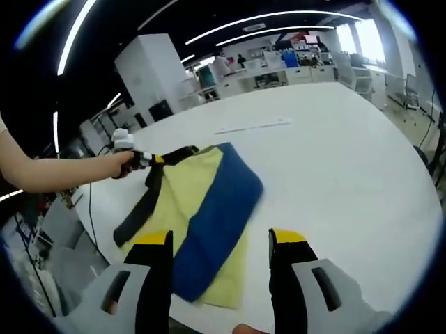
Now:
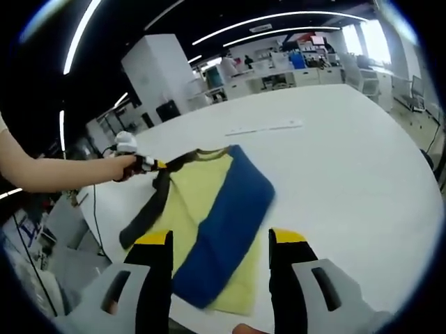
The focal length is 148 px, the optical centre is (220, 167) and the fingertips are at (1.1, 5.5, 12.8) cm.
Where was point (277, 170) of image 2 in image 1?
[266, 166]
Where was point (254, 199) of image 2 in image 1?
[242, 195]
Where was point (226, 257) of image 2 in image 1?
[214, 252]
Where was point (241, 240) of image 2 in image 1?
[229, 235]
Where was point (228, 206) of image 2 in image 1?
[218, 201]
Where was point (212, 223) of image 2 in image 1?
[202, 218]
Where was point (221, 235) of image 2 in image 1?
[210, 230]
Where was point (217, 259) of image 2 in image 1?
[206, 254]
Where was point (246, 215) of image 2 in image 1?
[234, 210]
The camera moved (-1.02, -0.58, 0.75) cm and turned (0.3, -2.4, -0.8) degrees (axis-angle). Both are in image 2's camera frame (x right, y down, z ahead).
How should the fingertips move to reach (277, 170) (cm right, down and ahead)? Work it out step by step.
Match in image 1: (266, 166)
Lens distortion: small
Without the rotation = (266, 166) rotated by (-0.3, 2.4, 0.8) degrees = (273, 167)
Shift in x = 273 − 277 = -4 px, too small to triangulate
Depth ≈ 32.3 cm
Right of the camera ≈ 13.1 cm
Down from the camera ≈ 0.6 cm
Offset = (right, down, depth) − fingertips = (13.1, 0.6, 32.3) − (1.1, 5.5, 12.8) = (12.0, -4.9, 19.5) cm
Between the fingers? no
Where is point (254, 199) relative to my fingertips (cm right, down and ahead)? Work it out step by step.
Match in image 1: (242, 195)
Lens distortion: small
Without the rotation = (242, 195) rotated by (-0.3, 2.4, 0.8) degrees = (248, 196)
Shift in x = 248 − 254 = -6 px, too small to triangulate
Depth ≈ 26.9 cm
Right of the camera ≈ 6.4 cm
Down from the camera ≈ 6.0 cm
Offset = (right, down, depth) − fingertips = (6.4, 6.0, 26.9) − (1.1, 5.5, 12.8) = (5.3, 0.5, 14.1) cm
Between the fingers? no
